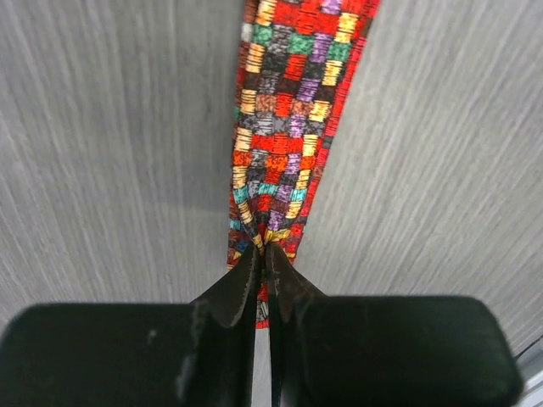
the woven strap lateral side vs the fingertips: Right
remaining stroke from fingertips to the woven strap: 1 inch
